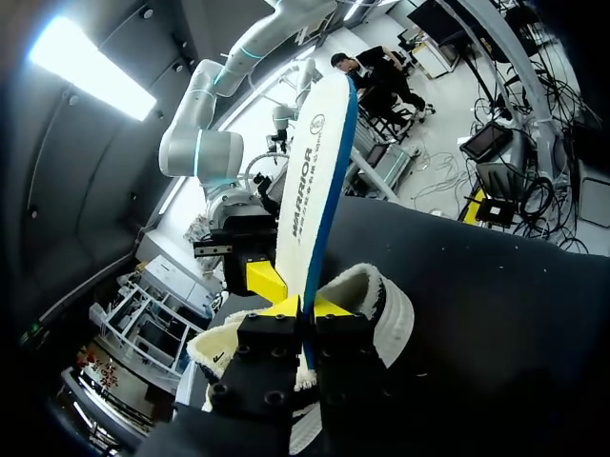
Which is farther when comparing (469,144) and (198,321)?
(198,321)

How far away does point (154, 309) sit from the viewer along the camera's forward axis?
104.34 inches

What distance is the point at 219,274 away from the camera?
354.5 centimetres

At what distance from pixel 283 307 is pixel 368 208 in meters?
0.24

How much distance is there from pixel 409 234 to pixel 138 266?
4.62 metres

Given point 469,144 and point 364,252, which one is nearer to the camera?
point 364,252

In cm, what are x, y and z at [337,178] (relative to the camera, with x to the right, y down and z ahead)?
(1.4, -2.0, 8.6)

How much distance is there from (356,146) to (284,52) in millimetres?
4135

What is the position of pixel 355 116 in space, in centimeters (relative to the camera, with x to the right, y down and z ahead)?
(2.1, -4.8, 7.9)

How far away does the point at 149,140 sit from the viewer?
8.986 feet

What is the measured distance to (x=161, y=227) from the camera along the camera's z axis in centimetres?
414.3

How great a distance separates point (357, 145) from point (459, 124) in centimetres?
106.8

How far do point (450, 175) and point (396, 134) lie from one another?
1.26 metres

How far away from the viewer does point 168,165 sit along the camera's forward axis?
292 millimetres

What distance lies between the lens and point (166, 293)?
10.032 feet

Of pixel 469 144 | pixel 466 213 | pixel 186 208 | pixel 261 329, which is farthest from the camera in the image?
pixel 186 208

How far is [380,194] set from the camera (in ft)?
5.32

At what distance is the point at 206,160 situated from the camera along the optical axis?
31.5 cm

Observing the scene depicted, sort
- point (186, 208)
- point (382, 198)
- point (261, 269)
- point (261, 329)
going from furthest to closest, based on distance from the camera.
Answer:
point (186, 208) > point (382, 198) > point (261, 269) > point (261, 329)

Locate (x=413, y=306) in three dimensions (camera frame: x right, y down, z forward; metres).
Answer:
(0.088, 0.068, 0.140)

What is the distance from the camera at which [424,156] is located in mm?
1535

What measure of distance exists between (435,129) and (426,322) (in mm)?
2196

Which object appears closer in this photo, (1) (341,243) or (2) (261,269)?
(2) (261,269)
